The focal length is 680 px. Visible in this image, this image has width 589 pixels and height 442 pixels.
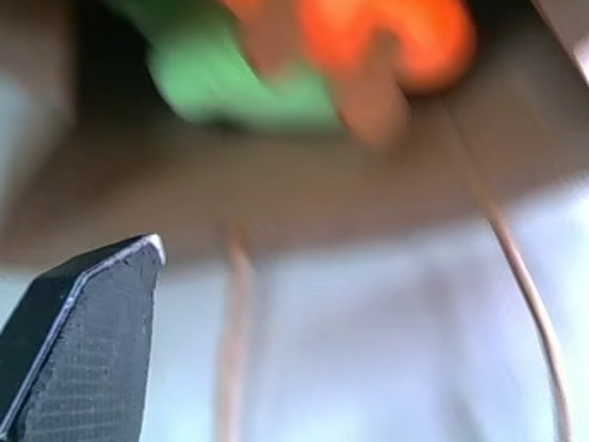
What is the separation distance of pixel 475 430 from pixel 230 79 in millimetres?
94

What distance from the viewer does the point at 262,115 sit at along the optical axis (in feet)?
0.54

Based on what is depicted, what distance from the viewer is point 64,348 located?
71 mm

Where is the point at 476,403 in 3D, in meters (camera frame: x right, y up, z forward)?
(0.037, -0.037, 0.138)

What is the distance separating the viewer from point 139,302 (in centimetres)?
9.5

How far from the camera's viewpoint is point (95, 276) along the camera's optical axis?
0.08 meters

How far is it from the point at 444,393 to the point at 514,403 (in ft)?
0.05

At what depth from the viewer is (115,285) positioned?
0.09 m

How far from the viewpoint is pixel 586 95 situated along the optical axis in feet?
0.45

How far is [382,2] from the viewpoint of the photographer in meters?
0.14

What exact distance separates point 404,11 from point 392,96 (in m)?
0.02

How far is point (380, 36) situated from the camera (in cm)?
14.7

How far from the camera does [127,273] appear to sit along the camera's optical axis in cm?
9.1

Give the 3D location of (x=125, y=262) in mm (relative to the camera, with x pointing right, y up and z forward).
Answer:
(-22, -5, 91)

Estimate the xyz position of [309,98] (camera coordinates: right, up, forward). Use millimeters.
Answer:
(4, 29, 158)
